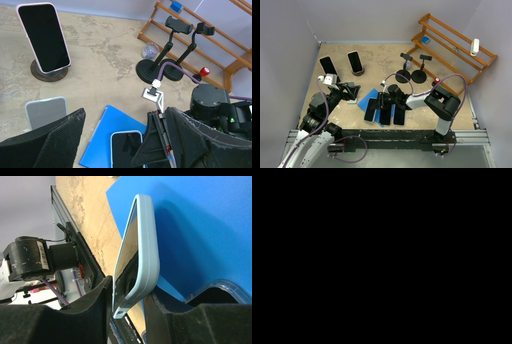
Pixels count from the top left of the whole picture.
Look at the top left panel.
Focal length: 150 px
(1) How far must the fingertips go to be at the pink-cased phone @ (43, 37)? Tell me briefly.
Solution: Distance from the claw tips to the pink-cased phone @ (43, 37) is estimated at 30.1 cm.
